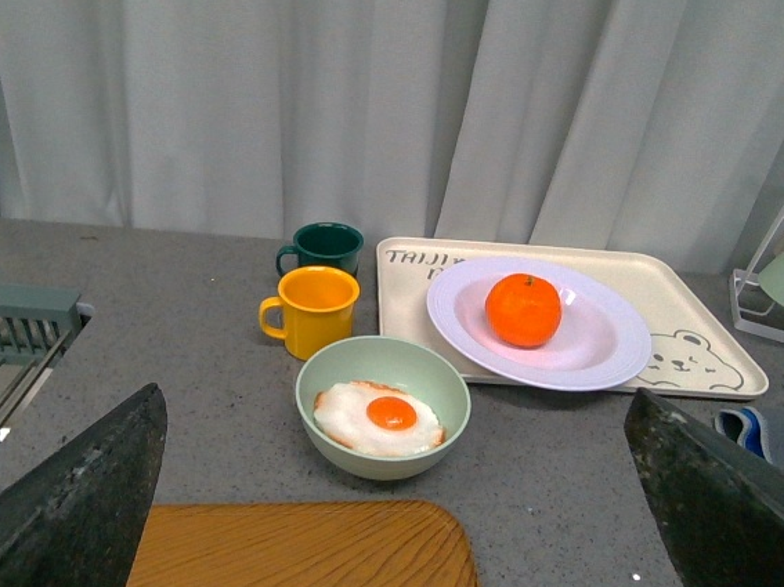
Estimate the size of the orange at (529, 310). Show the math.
Actual size: about 7.2 cm
Edges: (486, 310), (560, 310)
Size in the image = 560 - 486 = 74 px
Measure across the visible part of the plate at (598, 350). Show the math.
Actual size: about 22.5 cm
Edges: (430, 287), (647, 359)
Size in the image = sqrt((647 - 430)^2 + (359 - 287)^2) = 229 px
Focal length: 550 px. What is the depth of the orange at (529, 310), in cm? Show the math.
Distance from the camera = focal length * actual size / size in the image = 550 * 7.2 / 74 = 53.5 cm
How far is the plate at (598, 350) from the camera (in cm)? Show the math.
Distance from the camera = focal length * actual size / size in the image = 550 * 22.5 / 229 = 54.0 cm
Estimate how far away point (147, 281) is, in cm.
64.7
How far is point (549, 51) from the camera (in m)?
0.60
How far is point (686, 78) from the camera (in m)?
0.60
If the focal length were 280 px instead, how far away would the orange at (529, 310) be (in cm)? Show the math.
Distance from the camera = focal length * actual size / size in the image = 280 * 7.2 / 74 = 27.2 cm
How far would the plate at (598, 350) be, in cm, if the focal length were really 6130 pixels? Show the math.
Distance from the camera = focal length * actual size / size in the image = 6130 * 22.5 / 229 = 602.3 cm
